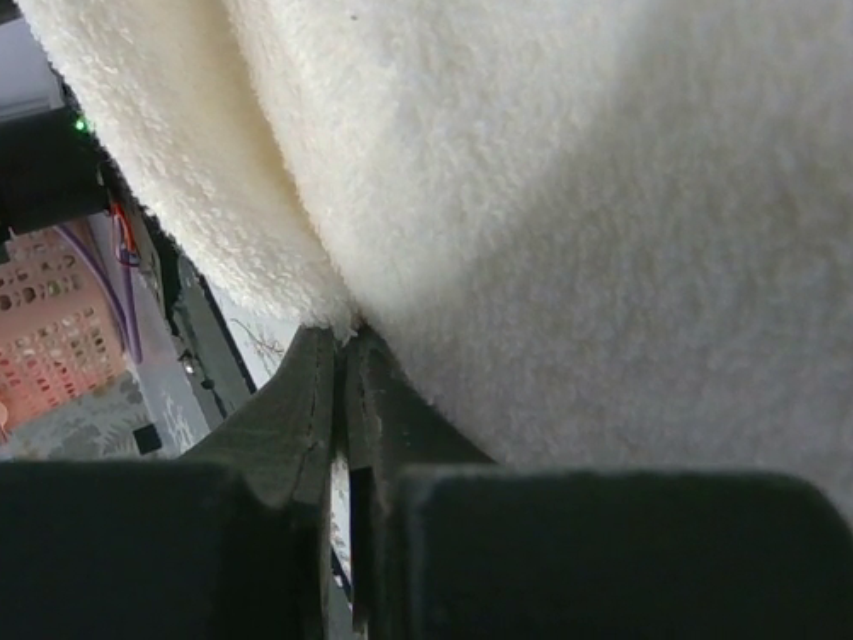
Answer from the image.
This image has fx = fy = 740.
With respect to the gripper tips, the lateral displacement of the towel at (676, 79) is 0.029 m to the right.
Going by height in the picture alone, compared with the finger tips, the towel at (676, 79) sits higher.
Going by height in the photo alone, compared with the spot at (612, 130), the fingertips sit lower.
